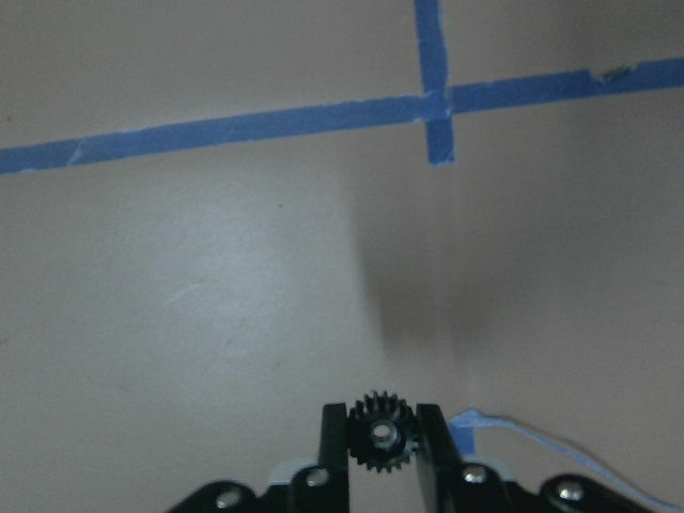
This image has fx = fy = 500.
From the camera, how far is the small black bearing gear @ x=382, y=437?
Approximately 0.145 m.

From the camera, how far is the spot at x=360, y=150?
Approximately 0.187 m.

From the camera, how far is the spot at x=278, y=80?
Approximately 0.184 m.

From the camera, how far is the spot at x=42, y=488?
Approximately 0.226 m.

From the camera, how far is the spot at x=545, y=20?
Approximately 0.175 m.

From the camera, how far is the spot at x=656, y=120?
Approximately 0.179 m.

